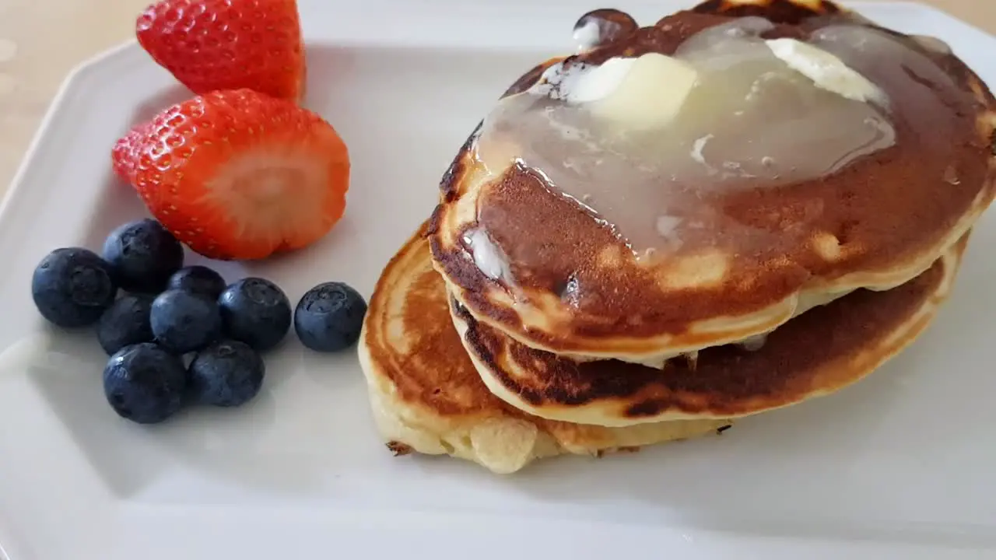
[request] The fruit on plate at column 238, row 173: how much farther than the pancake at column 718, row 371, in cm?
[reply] 3.5
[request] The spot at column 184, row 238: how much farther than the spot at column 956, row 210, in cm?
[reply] 3.5
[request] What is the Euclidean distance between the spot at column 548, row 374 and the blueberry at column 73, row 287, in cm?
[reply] 8.6
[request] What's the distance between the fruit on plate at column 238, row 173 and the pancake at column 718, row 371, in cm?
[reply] 9.7
